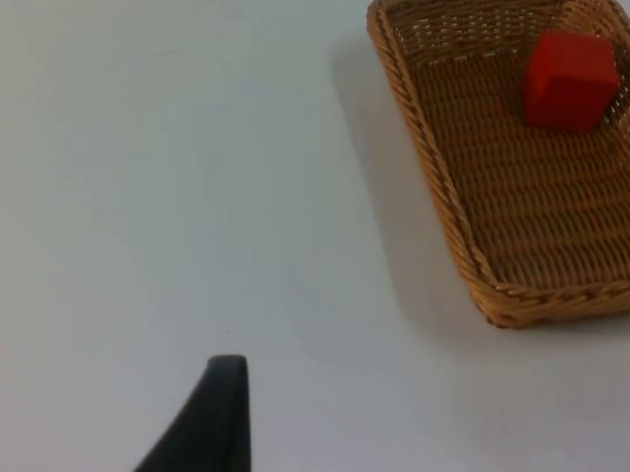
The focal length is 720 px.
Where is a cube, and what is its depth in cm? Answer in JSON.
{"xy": [569, 82], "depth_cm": 51.8}
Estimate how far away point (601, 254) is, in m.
0.479
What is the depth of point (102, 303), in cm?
48.2
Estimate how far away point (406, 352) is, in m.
0.448
